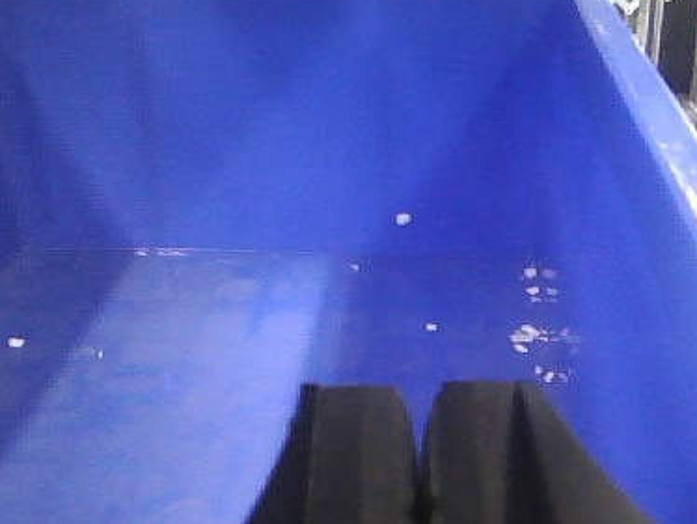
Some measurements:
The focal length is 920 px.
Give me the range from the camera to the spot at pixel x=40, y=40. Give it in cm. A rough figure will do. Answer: 52cm
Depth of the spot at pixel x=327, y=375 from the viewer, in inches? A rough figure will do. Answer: 18in
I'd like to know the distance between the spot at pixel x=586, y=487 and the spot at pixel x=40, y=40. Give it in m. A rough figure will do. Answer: 0.49m
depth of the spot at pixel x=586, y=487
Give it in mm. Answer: 92mm
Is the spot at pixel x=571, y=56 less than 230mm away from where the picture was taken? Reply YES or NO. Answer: NO
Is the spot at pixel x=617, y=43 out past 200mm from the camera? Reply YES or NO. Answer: YES
